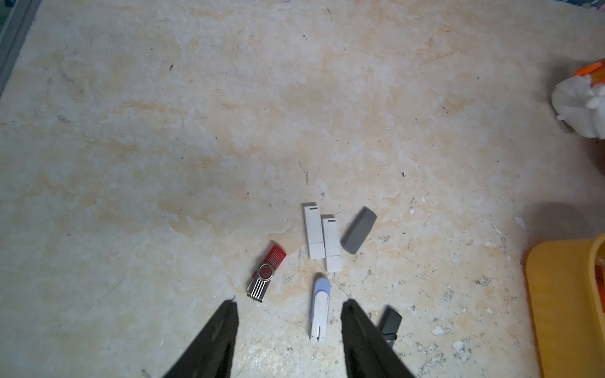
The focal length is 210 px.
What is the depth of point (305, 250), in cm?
23.8
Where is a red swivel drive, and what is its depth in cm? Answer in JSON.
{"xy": [266, 272], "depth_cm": 21.9}
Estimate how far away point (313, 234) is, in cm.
23.7
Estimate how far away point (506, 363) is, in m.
0.244
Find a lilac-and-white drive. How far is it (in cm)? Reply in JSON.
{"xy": [320, 311], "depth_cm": 22.0}
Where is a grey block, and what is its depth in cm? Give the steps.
Pixel: (359, 231)
Endpoints: (345, 250), (371, 210)
Size in pixels = sqrt((371 - 345)**2 + (250 - 210)**2) = 48 px
Physical size ~ 5.5 cm
Distance from the camera = focal length * physical size / size in pixels = 210 * 5.5 / 48 = 24.1 cm
